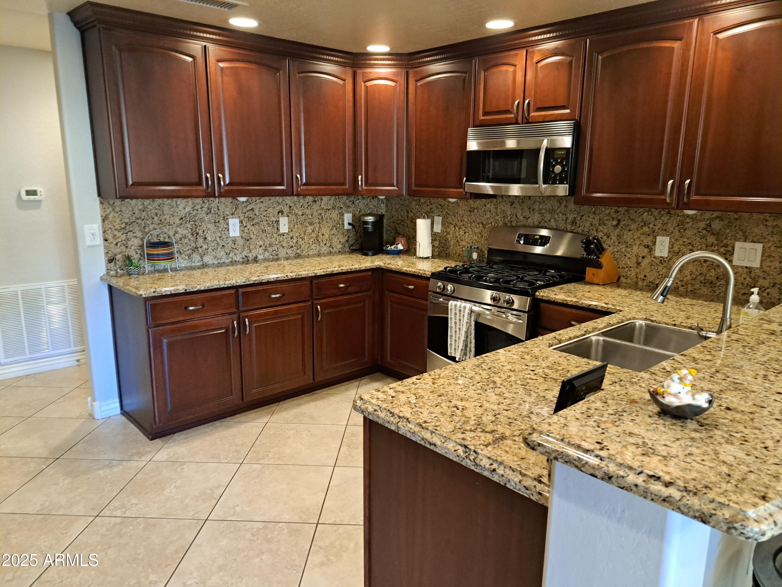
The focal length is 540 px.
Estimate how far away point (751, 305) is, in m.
2.105
